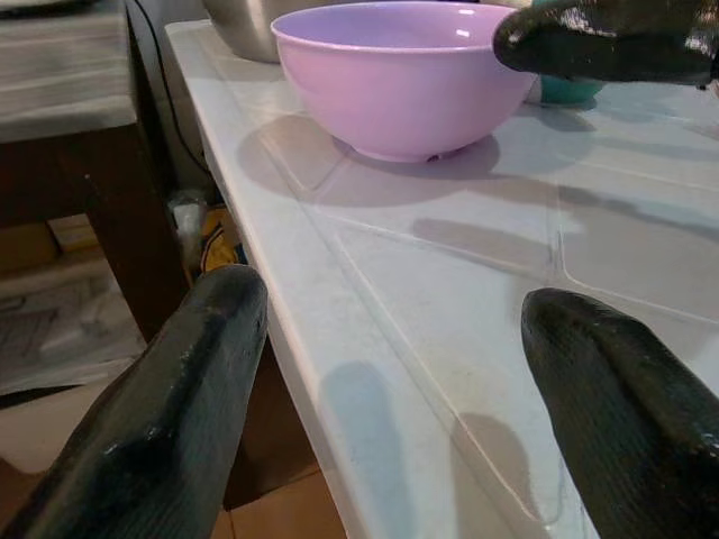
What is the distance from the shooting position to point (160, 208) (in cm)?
40.9

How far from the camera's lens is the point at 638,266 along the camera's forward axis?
0.170 m

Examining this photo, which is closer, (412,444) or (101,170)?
(412,444)

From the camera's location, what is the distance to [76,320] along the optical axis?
778mm

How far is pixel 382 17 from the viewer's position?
0.957 ft

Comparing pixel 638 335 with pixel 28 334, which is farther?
pixel 28 334

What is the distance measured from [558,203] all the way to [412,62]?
0.298 ft

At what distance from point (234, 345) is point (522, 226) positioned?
0.148 m

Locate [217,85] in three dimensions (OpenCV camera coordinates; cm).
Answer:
(-11.7, -14.5, 36.1)

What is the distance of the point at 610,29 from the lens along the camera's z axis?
0.136 metres

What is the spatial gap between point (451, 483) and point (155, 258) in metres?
0.403

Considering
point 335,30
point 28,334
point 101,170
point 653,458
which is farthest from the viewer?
point 28,334

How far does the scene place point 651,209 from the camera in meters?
0.203

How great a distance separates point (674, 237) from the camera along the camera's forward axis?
0.609 feet

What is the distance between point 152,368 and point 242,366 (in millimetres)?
23

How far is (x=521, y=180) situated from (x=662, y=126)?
0.133m

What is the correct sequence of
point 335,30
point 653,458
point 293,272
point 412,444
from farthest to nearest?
point 335,30
point 293,272
point 412,444
point 653,458

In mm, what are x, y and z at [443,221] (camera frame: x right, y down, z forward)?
(34, -20, 196)

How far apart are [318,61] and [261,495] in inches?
32.00

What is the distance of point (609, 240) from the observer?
7.23 inches

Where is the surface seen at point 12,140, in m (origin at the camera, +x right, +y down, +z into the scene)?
(-0.249, -0.090, 0.321)

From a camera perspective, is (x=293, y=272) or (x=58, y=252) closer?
(x=293, y=272)

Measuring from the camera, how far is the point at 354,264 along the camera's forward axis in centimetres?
17.3
